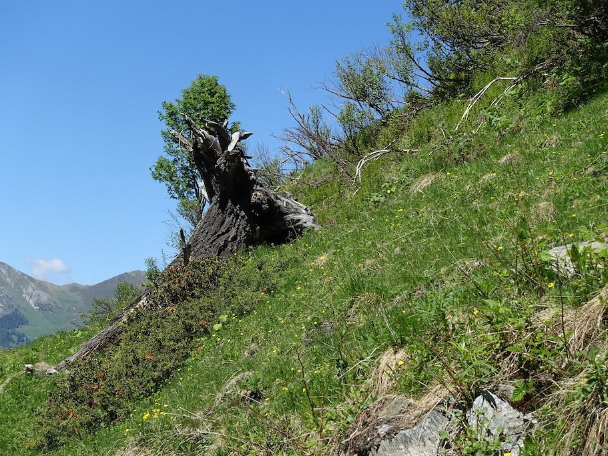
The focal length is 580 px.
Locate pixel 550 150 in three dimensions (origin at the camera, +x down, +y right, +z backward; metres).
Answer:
(-1.30, 4.15, -9.73)

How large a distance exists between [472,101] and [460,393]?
12.1 meters

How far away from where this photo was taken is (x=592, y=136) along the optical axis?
30.6 ft

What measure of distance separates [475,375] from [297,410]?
6.28ft

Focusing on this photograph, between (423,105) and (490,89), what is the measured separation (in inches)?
127

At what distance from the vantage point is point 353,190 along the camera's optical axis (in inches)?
577

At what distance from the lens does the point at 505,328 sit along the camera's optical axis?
454 cm

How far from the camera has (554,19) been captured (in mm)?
13658

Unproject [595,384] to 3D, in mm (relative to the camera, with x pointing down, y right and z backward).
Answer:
(1013, 1882, -3743)

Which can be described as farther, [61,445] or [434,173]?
[434,173]

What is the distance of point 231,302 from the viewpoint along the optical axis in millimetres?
10692

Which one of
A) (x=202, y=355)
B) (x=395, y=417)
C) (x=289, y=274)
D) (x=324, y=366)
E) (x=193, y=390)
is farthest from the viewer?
(x=289, y=274)

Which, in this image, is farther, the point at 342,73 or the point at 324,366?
the point at 342,73

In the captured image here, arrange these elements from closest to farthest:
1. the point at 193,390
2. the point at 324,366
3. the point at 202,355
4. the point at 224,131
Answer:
1. the point at 324,366
2. the point at 193,390
3. the point at 202,355
4. the point at 224,131

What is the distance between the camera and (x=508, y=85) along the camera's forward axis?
47.9 ft

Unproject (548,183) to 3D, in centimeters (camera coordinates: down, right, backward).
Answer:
(-63, 347, -824)

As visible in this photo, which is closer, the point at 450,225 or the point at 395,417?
the point at 395,417

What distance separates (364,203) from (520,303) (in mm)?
8556

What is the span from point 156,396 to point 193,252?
18.2ft

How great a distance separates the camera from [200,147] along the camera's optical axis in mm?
13388

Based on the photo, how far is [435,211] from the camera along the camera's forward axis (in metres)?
9.30

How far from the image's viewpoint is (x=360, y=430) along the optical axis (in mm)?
4789

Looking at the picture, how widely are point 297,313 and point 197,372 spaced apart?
167 centimetres
